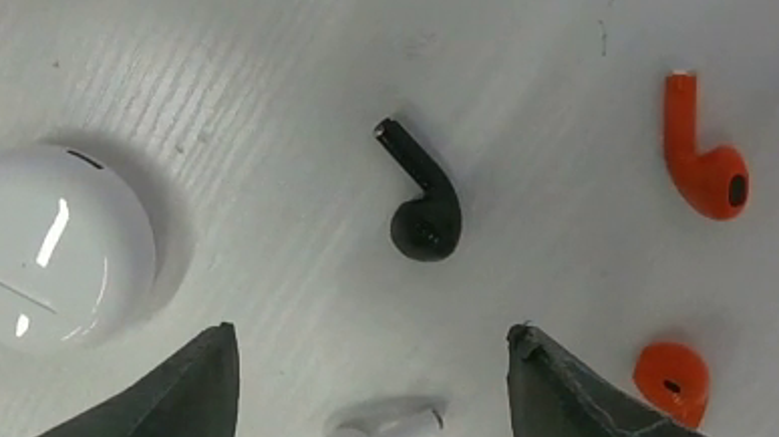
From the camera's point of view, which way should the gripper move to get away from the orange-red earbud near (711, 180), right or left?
left
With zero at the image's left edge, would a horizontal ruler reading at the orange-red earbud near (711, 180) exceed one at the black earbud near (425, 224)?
yes
